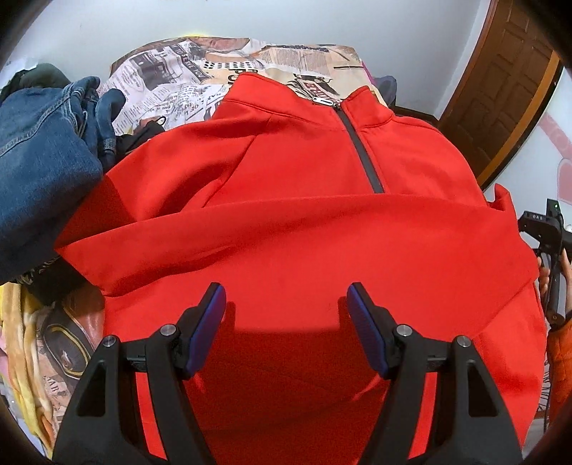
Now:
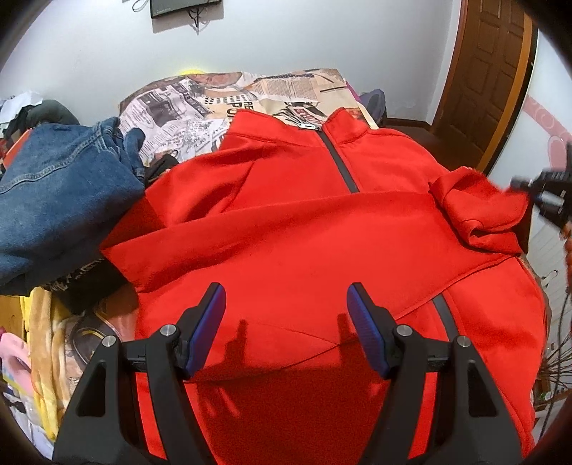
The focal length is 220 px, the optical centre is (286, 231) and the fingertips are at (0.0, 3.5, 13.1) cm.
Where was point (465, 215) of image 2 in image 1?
[493, 233]
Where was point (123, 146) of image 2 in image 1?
[94, 111]
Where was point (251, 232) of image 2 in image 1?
[247, 235]
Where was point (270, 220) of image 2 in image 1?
[273, 220]
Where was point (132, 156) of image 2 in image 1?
[102, 124]
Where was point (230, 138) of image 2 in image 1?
[228, 106]
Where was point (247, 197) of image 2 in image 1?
[242, 184]
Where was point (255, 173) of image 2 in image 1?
[254, 152]
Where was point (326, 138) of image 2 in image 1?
[346, 119]
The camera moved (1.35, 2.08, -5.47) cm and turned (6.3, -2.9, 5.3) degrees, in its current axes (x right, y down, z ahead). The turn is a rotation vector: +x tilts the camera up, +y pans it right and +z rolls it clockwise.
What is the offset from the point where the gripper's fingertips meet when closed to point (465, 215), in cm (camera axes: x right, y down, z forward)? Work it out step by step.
Match in image 1: (493, 233)
Lens distortion: too large to triangulate
Estimated depth ≈ 18.2 cm
Right of the camera ≈ 19.8 cm
Down from the camera ≈ -1.7 cm
From the fingertips = (right, down, depth) - fingertips = (19.8, -1.7, 18.2) - (0.0, 3.5, 13.1) = (19.8, -5.2, 5.1) cm
If I closed now, would that point be between the fingertips? no
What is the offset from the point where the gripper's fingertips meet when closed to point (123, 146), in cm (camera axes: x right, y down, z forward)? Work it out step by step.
Match in image 1: (94, 111)
Lens distortion: too large to triangulate
Estimated depth ≈ 19.5 cm
Right of the camera ≈ -19.6 cm
Down from the camera ≈ -10.2 cm
From the fingertips = (right, down, depth) - fingertips = (-19.6, -10.2, 19.5) - (0.0, 3.5, 13.1) = (-19.6, -13.7, 6.4) cm
If I closed now, would that point be between the fingertips? no
